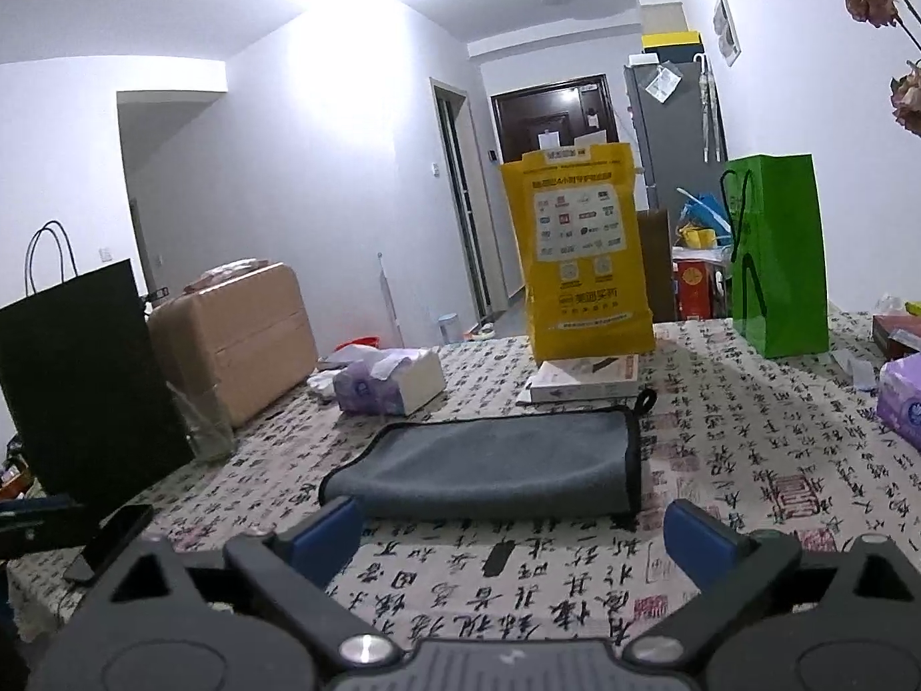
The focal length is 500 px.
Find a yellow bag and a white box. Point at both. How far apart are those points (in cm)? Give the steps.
Yellow bag: pixel (570, 196), depth ≈ 59.6 cm
White box: pixel (611, 377), depth ≈ 58.3 cm
Gap in the image plane ≈ 23.4 cm
Depth gap = 59.6 − 58.3 = 1.3 cm
Total distance = √(gap in the image plane² + depth gap²) = √(23.4² + 1.3²) = 23.4 cm
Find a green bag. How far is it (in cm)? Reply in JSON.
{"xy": [770, 193], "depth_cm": 52.2}
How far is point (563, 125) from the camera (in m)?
4.35
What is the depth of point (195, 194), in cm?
312.5
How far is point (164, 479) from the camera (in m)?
0.58
